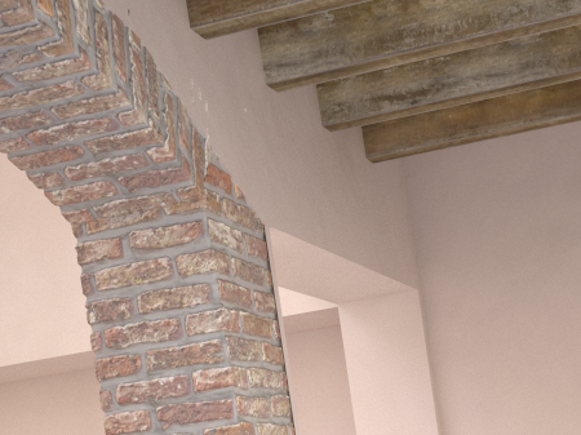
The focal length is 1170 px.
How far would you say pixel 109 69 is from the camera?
294 cm

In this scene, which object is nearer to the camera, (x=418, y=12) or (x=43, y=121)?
(x=43, y=121)

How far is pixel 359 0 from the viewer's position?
133 inches

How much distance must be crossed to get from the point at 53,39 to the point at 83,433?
428 centimetres

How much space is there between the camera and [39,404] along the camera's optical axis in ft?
22.4

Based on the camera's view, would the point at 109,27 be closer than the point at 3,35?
No

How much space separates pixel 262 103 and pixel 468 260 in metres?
1.81

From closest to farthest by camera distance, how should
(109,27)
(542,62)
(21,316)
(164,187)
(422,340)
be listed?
(109,27) < (164,187) < (542,62) < (422,340) < (21,316)

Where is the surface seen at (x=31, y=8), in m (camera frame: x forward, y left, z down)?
(2.67, 0.51, -0.40)

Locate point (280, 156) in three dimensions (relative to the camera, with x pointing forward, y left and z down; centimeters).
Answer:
(395, 3, -18)

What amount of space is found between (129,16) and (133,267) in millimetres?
640

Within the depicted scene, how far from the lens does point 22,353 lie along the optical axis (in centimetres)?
611

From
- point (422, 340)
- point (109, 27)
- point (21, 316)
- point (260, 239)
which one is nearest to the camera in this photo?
point (109, 27)

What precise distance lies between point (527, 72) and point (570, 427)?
1694 mm

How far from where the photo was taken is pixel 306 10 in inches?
135

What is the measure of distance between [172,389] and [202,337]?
163 millimetres

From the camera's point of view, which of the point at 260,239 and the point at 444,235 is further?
the point at 444,235

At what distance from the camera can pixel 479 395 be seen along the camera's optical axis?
527 cm

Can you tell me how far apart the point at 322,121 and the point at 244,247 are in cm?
106

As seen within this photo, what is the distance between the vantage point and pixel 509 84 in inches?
167

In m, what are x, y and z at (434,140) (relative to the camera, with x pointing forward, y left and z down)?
(4.86, -0.57, -0.30)

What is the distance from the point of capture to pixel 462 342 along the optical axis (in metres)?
5.34

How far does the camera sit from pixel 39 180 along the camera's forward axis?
10.7 ft
